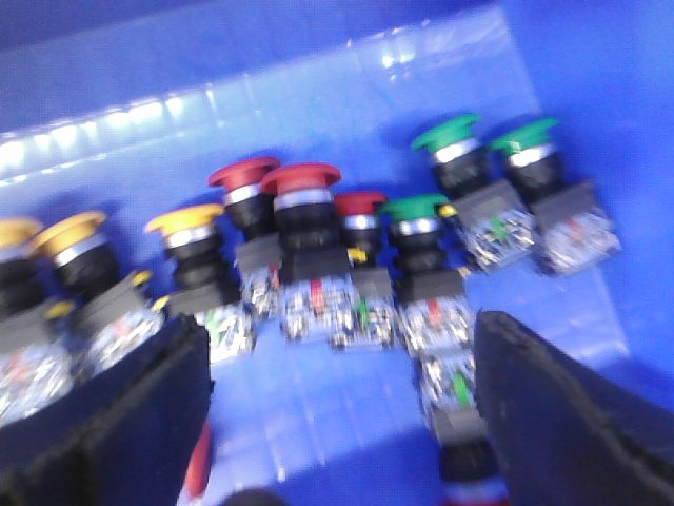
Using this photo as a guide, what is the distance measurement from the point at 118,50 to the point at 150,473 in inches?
9.98

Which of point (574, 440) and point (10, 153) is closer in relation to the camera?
point (574, 440)

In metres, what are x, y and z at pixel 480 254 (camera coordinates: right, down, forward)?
(0.072, 0.013, 0.260)

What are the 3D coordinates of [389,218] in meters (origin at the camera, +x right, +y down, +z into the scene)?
(0.026, -0.006, 0.266)

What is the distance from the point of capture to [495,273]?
28.6 centimetres

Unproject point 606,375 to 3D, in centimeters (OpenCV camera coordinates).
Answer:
(14.6, 8.0, 28.4)

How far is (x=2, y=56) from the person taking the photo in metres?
0.273

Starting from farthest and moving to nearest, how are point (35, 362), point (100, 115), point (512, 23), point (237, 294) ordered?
point (512, 23) → point (100, 115) → point (237, 294) → point (35, 362)

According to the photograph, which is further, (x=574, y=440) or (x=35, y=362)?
(x=35, y=362)

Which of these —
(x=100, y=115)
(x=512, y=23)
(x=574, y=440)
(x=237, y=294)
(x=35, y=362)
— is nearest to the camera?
(x=574, y=440)

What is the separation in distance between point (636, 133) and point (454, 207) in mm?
86

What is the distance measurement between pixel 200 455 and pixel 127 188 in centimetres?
13.9

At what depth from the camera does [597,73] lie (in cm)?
24.6

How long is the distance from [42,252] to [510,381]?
0.220 meters

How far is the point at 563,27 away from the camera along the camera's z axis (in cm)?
25.9

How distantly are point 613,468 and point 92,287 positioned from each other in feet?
0.748

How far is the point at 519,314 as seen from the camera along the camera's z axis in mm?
285

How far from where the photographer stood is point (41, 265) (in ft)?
0.803

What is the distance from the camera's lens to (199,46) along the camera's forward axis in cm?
28.6

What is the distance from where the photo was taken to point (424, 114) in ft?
0.961

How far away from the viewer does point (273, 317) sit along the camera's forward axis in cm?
25.1

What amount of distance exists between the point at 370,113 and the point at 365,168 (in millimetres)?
32
